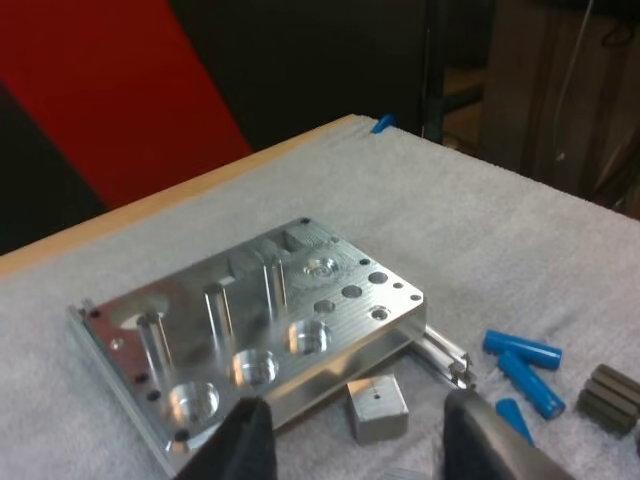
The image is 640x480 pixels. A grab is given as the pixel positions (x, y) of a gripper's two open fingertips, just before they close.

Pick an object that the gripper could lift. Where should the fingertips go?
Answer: [[346, 455], [410, 386]]

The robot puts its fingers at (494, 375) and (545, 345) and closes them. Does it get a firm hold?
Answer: Yes

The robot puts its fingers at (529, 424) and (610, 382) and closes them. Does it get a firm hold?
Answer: No

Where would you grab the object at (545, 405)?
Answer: [[499, 383], [569, 356]]

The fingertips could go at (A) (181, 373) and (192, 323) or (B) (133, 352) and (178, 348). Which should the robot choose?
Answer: B

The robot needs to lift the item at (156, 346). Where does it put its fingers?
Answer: [[129, 356], [181, 340]]

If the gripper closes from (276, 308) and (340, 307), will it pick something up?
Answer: No

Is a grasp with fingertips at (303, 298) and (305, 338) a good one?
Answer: No

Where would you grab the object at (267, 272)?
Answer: [[244, 291], [305, 289]]

